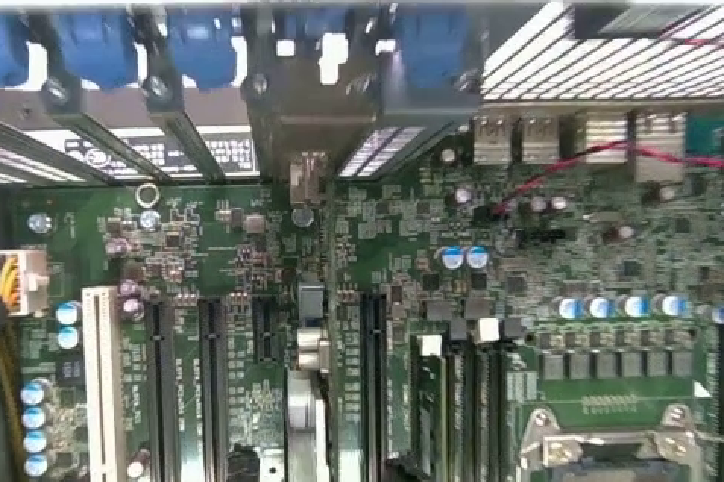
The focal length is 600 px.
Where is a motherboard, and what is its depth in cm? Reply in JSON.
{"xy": [506, 312], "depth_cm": 23.3}
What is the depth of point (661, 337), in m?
0.235
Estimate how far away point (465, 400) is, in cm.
23.1
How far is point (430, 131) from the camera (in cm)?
13.9
